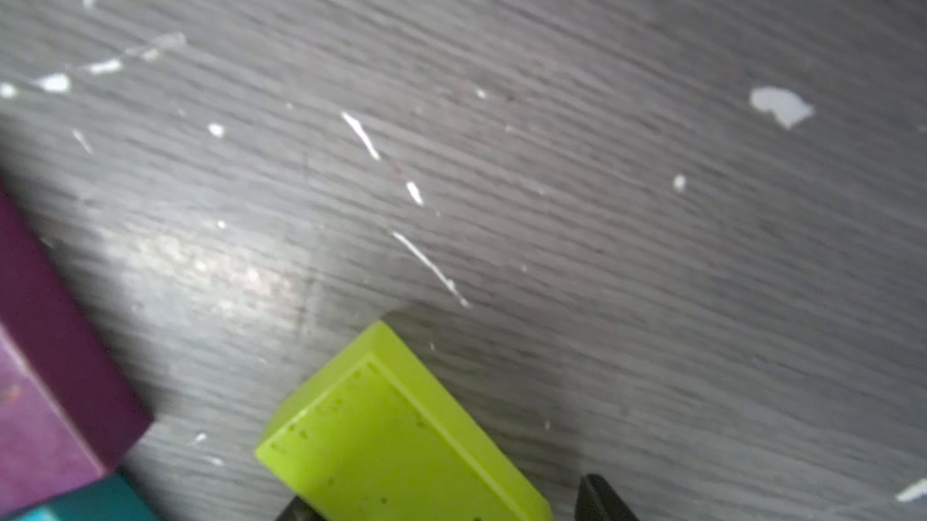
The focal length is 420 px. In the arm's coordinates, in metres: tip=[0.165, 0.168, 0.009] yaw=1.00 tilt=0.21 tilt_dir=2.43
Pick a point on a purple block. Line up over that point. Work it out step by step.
Purple block: pixel (16, 415)
Spot straight below the gripper: (465, 495)
Gap right in the image ≈ -0.077 m
Gap up in the image ≈ 0.030 m
Image right, in the arm's axes = (cos(yaw), sin(yaw)) = (cos(1.00), sin(1.00)) = (0.540, 0.841)
Image up, in the arm's axes = (-sin(yaw), cos(yaw)) = (-0.841, 0.540)
Move = gap right * image right + gap up * image up = -0.077 * (0.540, 0.841) + 0.030 * (-0.841, 0.540) = (-0.067, -0.049) m
Goal = tip + move = (0.165, 0.168) + (-0.067, -0.049) = (0.098, 0.119) m
Distance to move = sqrt((-0.067)^2 + (-0.049)^2) = 0.083 m
Lined up before moving (within 0.02 m)? 0.083 >= 0.02, so no
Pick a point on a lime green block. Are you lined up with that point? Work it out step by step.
Lime green block: pixel (374, 444)
Spot straight below the gripper: (465, 495)
Gap right in the image ≈ -0.017 m
Gap up in the image ≈ 0.024 m
Image right, in the arm's axes = (cos(yaw), sin(yaw)) = (cos(1.00), sin(1.00)) = (0.540, 0.841)
Image up, in the arm's axes = (-sin(yaw), cos(yaw)) = (-0.841, 0.540)
Move = gap right * image right + gap up * image up = -0.017 * (0.540, 0.841) + 0.024 * (-0.841, 0.540) = (-0.029, -0.001) m
Goal = tip + move = (0.165, 0.168) + (-0.029, -0.001) = (0.136, 0.167) m
Distance to move = sqrt((-0.029)^2 + (-0.001)^2) = 0.029 m
Lined up (within 0.02 m)? 0.029 >= 0.02, so no
